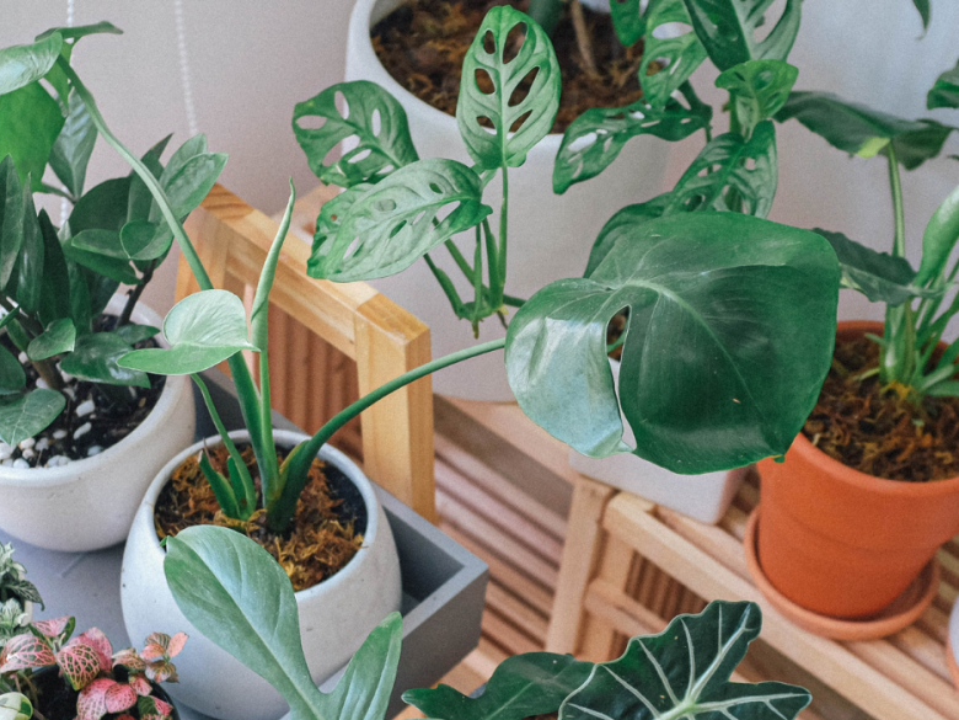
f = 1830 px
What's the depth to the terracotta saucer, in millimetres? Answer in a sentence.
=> Its depth is about 1225 millimetres.
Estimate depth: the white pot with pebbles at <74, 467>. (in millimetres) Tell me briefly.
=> 1061 millimetres or so.
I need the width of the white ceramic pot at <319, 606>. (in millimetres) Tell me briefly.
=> Approximately 159 millimetres.
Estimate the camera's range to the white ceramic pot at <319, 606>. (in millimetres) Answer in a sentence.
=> The camera is 1022 millimetres from the white ceramic pot at <319, 606>.
